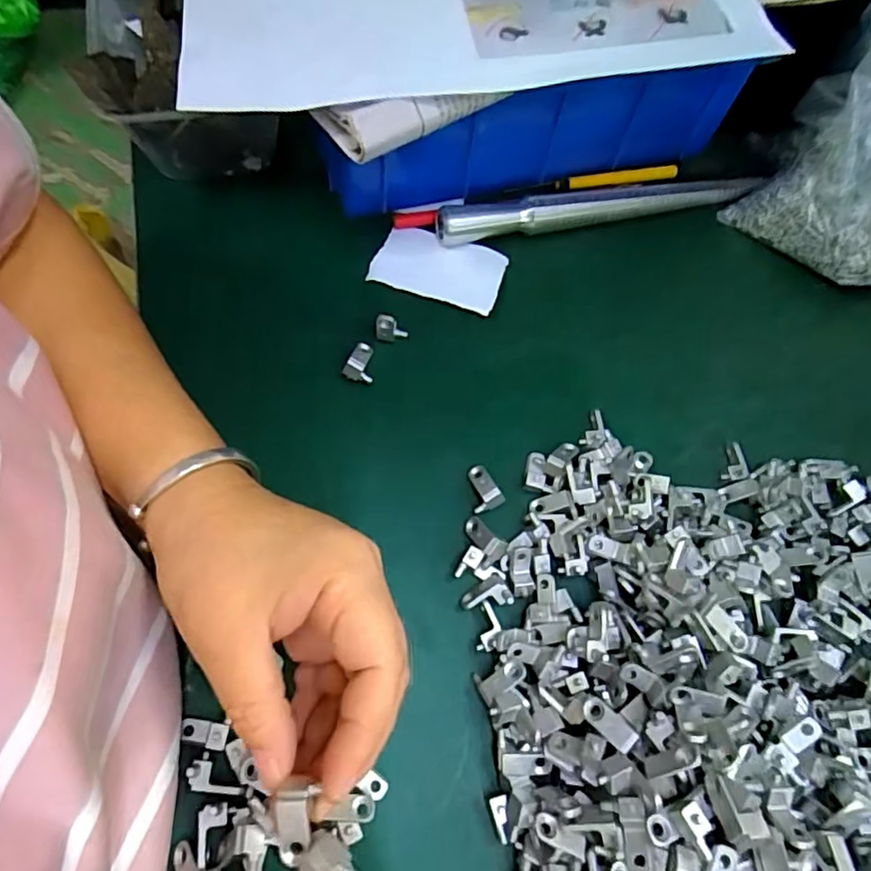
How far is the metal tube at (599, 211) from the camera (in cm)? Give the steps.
Endpoints: (436, 225), (760, 186)
True size ≈ 21.1 cm
Apparent size = √((760 - 436)² + (225 - 186)²) = 326 px
Focal length ≈ 590 px
Depth = focal length × true size / apparent size = 590 × 21.1 / 326 = 38.2 cm
